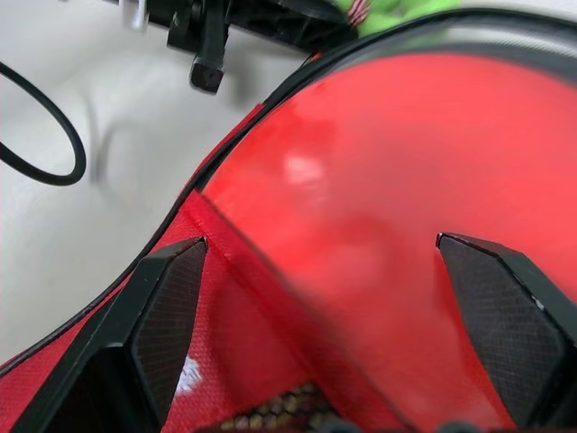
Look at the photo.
the surface at [130, 317] compared to the surface at [245, 342], nearer: The surface at [130, 317]
the surface at [77, 105] compared to the surface at [139, 290], nearer: The surface at [139, 290]
the surface at [371, 418] compared to the surface at [114, 137], nearer: The surface at [371, 418]
